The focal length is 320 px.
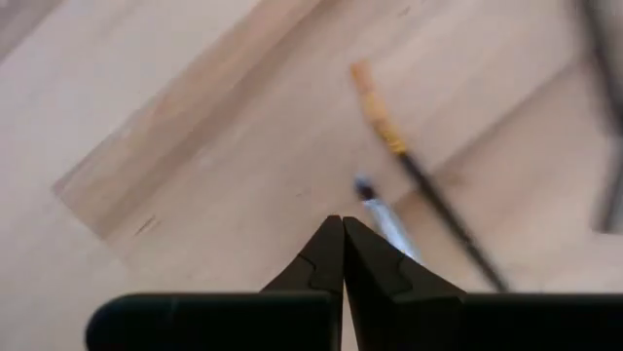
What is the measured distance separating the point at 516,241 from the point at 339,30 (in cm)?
11.6

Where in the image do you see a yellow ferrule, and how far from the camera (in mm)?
(387, 133), 126 mm

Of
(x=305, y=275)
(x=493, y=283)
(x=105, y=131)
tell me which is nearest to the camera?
(x=305, y=275)

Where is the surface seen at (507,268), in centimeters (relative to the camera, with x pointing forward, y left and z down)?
(13.8, -8.6, 4.0)

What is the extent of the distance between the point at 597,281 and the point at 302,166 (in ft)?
0.473

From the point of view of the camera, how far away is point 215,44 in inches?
4.59

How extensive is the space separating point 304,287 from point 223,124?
0.264 ft

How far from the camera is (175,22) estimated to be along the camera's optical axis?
115 millimetres

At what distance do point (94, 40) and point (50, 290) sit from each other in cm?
10.0

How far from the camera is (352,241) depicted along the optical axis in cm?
8.3

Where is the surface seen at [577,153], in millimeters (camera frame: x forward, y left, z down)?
(132, -112, -11)

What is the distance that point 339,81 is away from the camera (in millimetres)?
122

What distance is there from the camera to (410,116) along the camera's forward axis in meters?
0.125

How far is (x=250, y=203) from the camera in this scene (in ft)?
0.415

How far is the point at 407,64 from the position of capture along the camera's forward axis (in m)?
0.122

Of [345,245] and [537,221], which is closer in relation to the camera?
[345,245]

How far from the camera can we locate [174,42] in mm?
116

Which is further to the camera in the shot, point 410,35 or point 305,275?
point 410,35
